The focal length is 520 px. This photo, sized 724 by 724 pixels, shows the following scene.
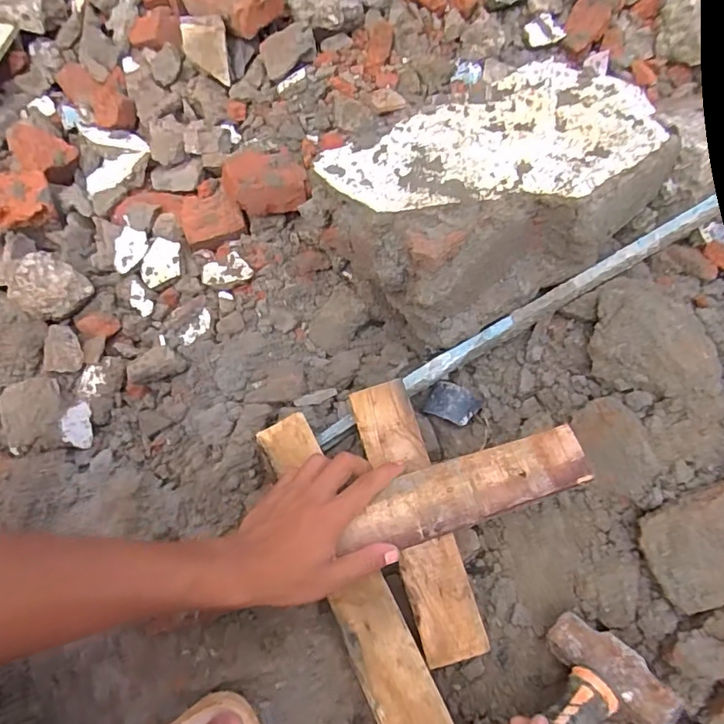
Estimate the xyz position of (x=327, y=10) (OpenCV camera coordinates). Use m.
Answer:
(-0.048, -0.485, 0.724)

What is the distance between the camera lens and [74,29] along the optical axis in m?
0.871

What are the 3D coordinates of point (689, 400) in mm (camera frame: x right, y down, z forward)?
(311, 36, 499)

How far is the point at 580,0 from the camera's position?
74.6 centimetres

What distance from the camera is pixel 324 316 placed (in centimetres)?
64.4

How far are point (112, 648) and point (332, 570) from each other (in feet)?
0.841

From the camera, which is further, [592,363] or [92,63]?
[92,63]

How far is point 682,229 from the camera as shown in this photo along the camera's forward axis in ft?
1.922

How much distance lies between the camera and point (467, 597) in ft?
1.504

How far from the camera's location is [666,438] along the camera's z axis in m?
0.507

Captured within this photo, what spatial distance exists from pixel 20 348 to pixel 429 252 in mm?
518

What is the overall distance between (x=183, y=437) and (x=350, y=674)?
30.0 cm

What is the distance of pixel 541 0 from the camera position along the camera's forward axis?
0.755 metres

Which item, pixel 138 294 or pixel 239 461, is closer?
pixel 239 461

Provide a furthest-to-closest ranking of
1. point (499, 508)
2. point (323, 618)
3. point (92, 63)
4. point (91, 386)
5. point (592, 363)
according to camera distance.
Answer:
1. point (92, 63)
2. point (91, 386)
3. point (592, 363)
4. point (323, 618)
5. point (499, 508)

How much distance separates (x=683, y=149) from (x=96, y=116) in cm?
79.5

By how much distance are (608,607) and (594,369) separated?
234 millimetres

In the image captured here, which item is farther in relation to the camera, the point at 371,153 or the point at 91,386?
the point at 91,386

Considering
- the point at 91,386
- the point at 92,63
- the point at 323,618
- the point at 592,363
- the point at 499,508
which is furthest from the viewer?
the point at 92,63

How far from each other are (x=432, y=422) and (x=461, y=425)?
0.032 meters

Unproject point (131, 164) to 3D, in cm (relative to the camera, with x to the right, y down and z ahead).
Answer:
(-32.9, -28.2, 74.9)

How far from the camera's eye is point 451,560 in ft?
1.536

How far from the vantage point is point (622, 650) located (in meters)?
0.429
